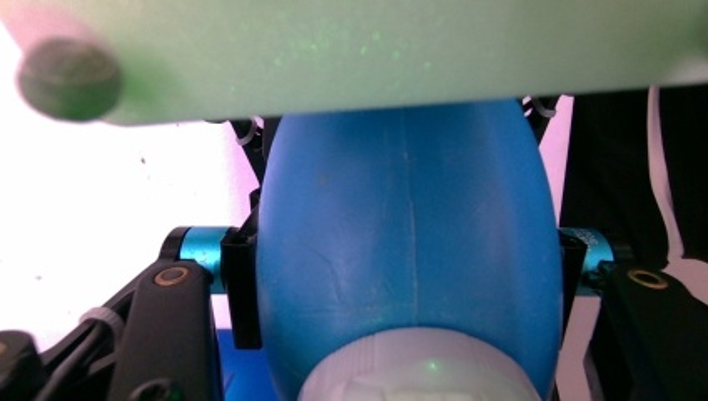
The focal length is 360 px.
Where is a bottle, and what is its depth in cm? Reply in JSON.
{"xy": [408, 241], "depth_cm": 6.2}
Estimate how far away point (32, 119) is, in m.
0.252
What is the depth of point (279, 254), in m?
0.066
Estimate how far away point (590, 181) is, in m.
0.333
